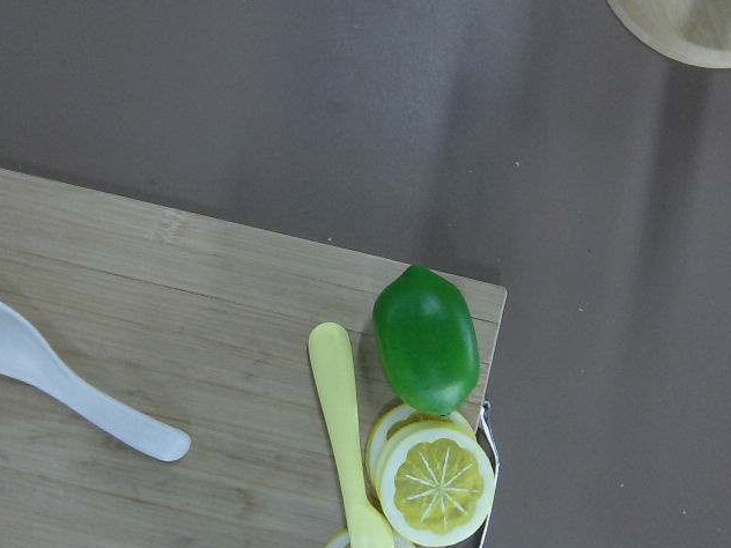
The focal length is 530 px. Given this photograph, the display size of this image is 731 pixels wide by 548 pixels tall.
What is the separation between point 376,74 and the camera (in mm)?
312

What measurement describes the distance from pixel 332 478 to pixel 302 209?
0.148 m

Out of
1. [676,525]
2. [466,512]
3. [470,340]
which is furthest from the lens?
[676,525]

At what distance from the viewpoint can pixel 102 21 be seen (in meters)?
0.310

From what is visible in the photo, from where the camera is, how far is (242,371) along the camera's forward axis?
0.286 m

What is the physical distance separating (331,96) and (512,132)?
0.108 m

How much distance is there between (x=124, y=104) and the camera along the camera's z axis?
1.010 ft

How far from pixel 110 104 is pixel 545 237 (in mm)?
262

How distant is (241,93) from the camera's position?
0.310m

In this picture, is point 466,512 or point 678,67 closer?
point 466,512

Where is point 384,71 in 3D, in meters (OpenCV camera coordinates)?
(0.011, -0.119, 0.312)

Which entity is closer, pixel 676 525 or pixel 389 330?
pixel 389 330

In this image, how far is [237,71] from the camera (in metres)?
0.311

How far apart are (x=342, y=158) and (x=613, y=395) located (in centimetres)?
20.5

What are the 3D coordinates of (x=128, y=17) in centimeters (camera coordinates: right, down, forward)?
(-13.8, -14.9, 31.0)

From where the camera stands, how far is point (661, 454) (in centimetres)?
30.2

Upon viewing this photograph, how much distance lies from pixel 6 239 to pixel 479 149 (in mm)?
266

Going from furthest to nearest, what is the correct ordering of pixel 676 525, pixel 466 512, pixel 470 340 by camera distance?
1. pixel 676 525
2. pixel 466 512
3. pixel 470 340

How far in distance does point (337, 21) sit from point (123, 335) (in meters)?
0.215

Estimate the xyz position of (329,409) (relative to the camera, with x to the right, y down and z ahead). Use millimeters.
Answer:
(-19, 71, 279)

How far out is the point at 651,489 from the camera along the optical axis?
301mm

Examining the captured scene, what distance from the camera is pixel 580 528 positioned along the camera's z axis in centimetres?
29.9

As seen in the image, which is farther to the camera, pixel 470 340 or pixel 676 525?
pixel 676 525
